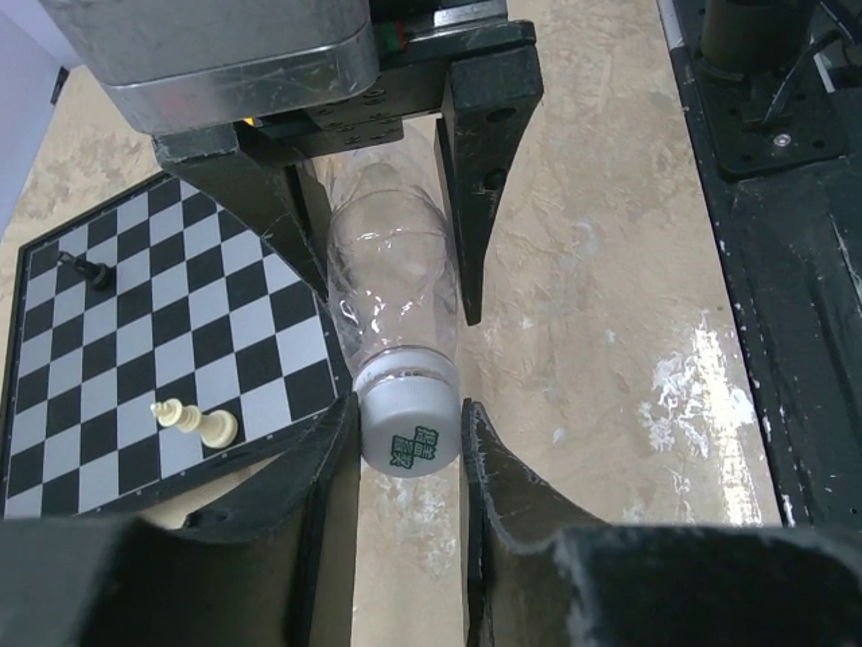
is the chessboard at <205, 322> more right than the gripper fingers Nope.
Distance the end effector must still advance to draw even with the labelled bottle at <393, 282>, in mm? 40 millimeters.
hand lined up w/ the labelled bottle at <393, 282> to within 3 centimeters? Yep.
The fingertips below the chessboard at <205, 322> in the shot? Yep.
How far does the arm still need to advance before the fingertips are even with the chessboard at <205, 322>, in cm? 19.5 centimeters.
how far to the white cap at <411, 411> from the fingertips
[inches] 0.5 inches.
